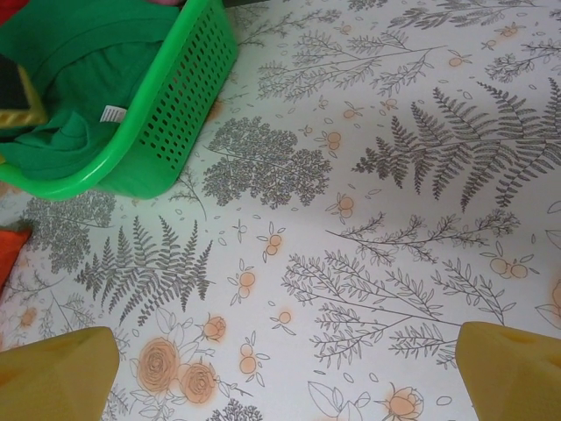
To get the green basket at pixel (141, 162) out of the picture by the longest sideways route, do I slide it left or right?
right

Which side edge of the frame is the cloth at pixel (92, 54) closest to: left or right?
left

